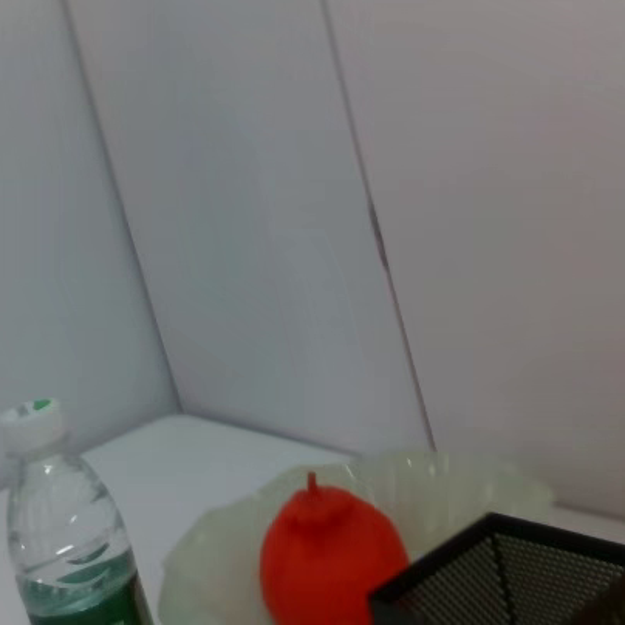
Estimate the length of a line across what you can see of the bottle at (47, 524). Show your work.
Physical size ~ 5.5 cm
Edge pixels: (7, 536), (115, 505)
Size in the image = sqrt((115 - 7)**2 + (536 - 505)**2) = 112 px
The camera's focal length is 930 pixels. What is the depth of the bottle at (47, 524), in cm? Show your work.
Distance from the camera = focal length * physical size / size in the image = 930 * 5.5 / 112 = 45.7 cm
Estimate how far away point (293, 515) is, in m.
0.53
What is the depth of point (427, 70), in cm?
57.3
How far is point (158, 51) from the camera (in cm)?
83.6
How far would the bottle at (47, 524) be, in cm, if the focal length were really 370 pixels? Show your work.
Distance from the camera = focal length * physical size / size in the image = 370 * 5.5 / 112 = 18.2 cm
